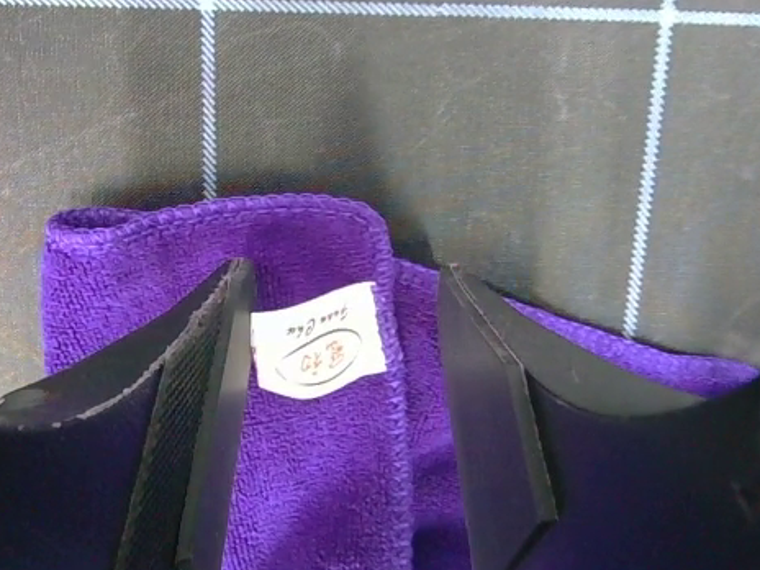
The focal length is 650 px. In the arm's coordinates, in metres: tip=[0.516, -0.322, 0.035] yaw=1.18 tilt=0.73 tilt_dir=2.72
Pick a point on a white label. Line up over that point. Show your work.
White label: pixel (320, 344)
Where the gripper would land: (345, 276)
Offset right in the image ≈ -0.006 m
Offset up in the image ≈ -0.017 m
Image right, in the arm's axes = (cos(yaw), sin(yaw)) = (cos(1.18), sin(1.18)) = (0.381, 0.925)
Image up, in the arm's axes = (-sin(yaw), cos(yaw)) = (-0.925, 0.381)
Move = offset right × image right + offset up × image up = -0.006 × (0.381, 0.925) + (-0.017) × (-0.925, 0.381) = (0.013, -0.012) m
New position = tip + move = (0.516, -0.322) + (0.013, -0.012) = (0.529, -0.334) m
Length of the move = √(0.013² + (-0.012)²) = 0.018 m
Lined up already (within 0.02 m)? 0.018 < 0.02, so yes
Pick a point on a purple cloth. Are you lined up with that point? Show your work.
Purple cloth: pixel (346, 502)
Where the gripper would land: (345, 276)
Offset right in the image ≈ -0.001 m
Offset up in the image ≈ -0.056 m
Image right, in the arm's axes = (cos(yaw), sin(yaw)) = (cos(1.18), sin(1.18)) = (0.381, 0.925)
Image up, in the arm's axes = (-sin(yaw), cos(yaw)) = (-0.925, 0.381)
Move = offset right × image right + offset up × image up = -0.001 × (0.381, 0.925) + (-0.056) × (-0.925, 0.381) = (0.051, -0.022) m
New position = tip + move = (0.516, -0.322) + (0.051, -0.022) = (0.567, -0.344) m
Length of the move = √(0.051² + (-0.022)²) = 0.056 m
Lined up (within 0.02 m)? 0.056 ≥ 0.02, so no
